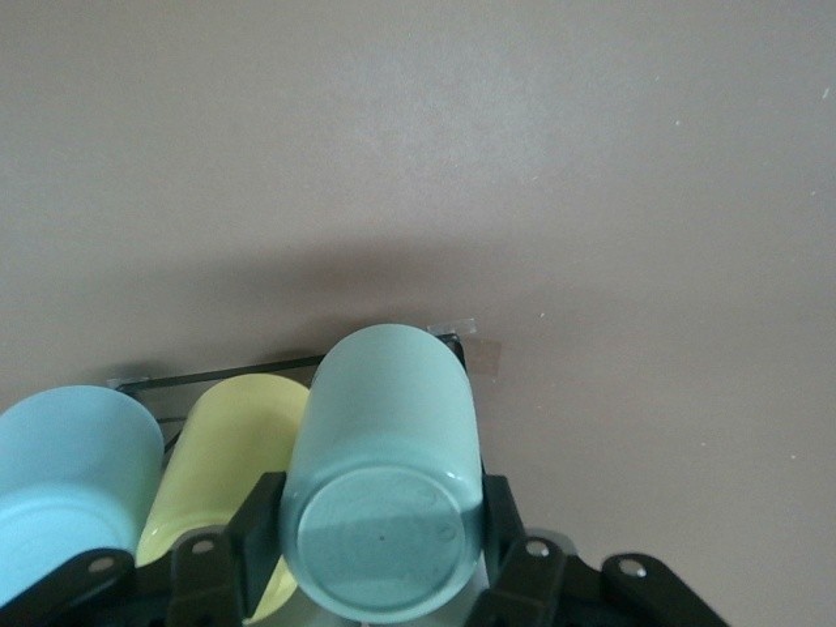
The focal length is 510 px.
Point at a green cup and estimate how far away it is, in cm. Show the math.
Position in the image: (385, 431)
Edge pixels: (288, 473), (481, 473)
Apparent size = 481 - 288 = 193 px
Real size ≈ 5.3 cm
Depth = focal length × real size / apparent size = 510 × 5.3 / 193 = 14.0 cm
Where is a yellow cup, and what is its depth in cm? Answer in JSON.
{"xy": [229, 451], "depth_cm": 20.4}
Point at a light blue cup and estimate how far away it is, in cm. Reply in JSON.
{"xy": [65, 485], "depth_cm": 19.7}
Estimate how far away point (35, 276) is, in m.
0.302
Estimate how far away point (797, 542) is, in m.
0.369
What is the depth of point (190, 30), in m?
0.274
